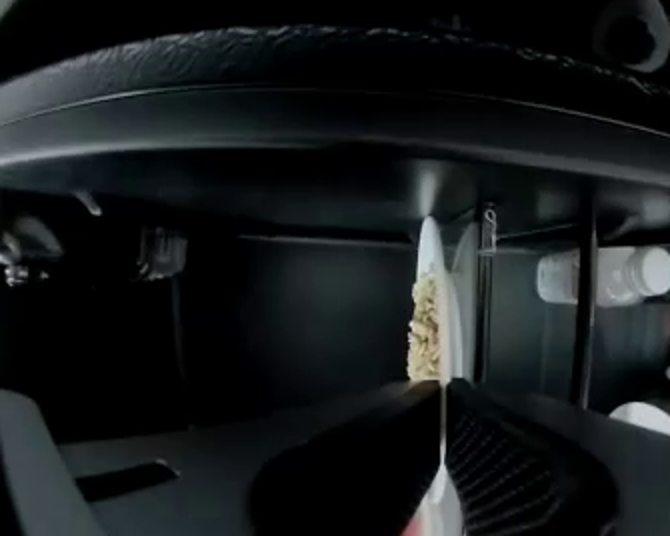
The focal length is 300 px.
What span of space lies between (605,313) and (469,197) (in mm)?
376

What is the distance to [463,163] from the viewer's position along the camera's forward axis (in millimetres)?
63

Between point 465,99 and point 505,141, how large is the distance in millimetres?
14

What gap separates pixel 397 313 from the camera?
0.368 meters

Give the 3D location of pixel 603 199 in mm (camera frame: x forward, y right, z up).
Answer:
(70, 85, 21)

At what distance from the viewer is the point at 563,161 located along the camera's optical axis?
5.4 cm

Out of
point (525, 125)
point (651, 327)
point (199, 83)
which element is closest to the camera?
point (525, 125)

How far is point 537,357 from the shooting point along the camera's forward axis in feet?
1.080

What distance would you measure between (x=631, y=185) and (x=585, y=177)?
1.7 centimetres

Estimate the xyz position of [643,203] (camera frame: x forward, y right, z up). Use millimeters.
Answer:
(67, 104, 21)

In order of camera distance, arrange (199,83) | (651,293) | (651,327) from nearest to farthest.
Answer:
(199,83), (651,293), (651,327)

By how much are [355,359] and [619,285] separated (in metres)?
0.308

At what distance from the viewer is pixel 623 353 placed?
29.2 centimetres

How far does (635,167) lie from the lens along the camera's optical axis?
0.049 metres

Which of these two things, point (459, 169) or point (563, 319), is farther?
point (563, 319)

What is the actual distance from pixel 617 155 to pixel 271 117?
0.087 m

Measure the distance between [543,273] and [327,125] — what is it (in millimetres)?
354

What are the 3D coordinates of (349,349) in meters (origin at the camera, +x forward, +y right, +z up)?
(0.385, 0.015, -0.101)

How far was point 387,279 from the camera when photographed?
1.209 ft

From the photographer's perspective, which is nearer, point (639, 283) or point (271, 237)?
point (639, 283)

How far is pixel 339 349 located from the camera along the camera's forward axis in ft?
1.273

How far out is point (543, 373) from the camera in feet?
1.077
